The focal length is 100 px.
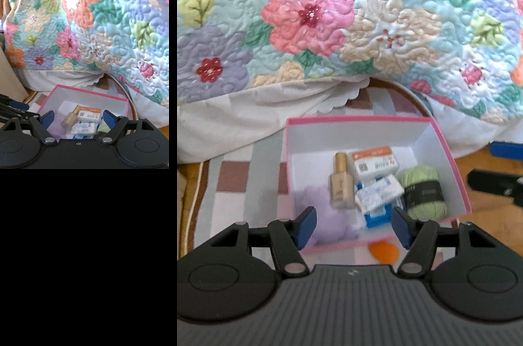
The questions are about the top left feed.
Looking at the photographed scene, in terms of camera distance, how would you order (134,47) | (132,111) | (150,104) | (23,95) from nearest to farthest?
(134,47)
(150,104)
(132,111)
(23,95)

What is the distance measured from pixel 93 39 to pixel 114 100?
212 mm

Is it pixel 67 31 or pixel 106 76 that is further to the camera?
pixel 106 76

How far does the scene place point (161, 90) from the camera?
0.196 meters

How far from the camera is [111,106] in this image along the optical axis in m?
0.354

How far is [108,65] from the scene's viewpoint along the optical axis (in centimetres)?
29.4

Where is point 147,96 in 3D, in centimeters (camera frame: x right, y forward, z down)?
(18.9, 24.4, 3.2)

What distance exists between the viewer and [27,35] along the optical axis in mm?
339

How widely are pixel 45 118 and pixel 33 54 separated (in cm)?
40.4

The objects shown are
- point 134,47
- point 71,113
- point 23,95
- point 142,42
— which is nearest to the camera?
point 142,42

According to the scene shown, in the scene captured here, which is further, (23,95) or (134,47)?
(23,95)

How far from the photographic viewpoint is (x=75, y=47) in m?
0.331

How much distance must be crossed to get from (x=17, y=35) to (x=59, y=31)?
0.208 m

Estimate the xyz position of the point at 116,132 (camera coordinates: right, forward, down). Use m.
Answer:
(0.024, 0.062, 0.035)

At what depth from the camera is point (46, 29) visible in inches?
13.87

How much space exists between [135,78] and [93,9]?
0.688ft

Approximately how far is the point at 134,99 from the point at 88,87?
227mm

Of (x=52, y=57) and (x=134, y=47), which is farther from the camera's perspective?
(x=52, y=57)

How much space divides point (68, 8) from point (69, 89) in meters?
0.294

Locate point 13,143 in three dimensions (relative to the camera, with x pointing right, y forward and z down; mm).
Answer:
(-45, 40, 37)

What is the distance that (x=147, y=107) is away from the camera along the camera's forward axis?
0.859 feet

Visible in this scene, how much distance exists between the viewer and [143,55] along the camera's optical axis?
0.189m

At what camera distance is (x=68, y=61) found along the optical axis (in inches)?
16.60
